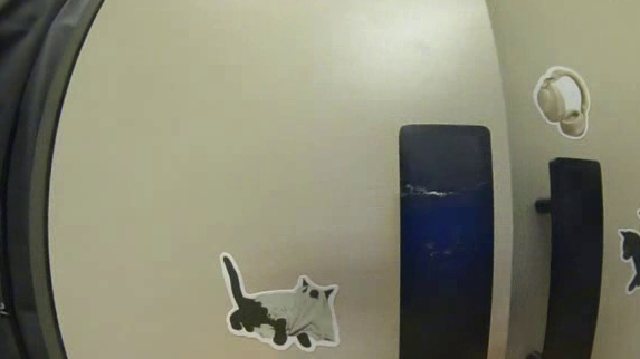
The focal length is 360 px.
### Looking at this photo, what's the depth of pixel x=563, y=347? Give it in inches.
4.5 inches

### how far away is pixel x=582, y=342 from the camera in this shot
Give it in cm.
11.4 centimeters

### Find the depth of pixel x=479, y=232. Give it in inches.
4.2 inches

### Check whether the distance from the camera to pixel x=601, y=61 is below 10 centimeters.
Nope

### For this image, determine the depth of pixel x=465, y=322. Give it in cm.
10.3 centimeters

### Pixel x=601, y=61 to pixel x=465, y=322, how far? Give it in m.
0.213 meters

